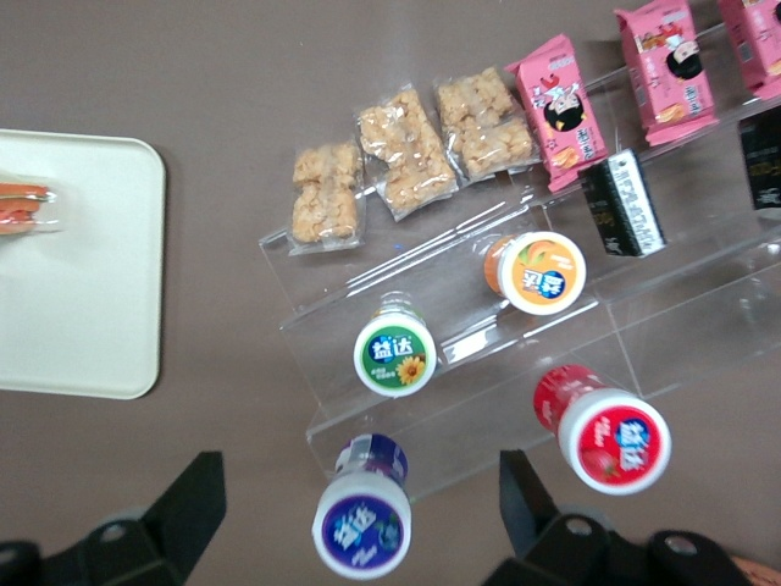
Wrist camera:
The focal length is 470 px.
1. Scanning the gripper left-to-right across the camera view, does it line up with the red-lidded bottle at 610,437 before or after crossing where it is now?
after
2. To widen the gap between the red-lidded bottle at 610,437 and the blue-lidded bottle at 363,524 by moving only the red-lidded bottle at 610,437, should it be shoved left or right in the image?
right
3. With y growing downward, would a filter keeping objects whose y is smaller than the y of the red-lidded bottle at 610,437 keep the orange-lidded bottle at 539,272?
yes
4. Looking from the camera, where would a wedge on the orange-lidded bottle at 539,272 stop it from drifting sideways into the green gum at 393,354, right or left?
left
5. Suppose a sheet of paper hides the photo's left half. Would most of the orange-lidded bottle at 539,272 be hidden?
no
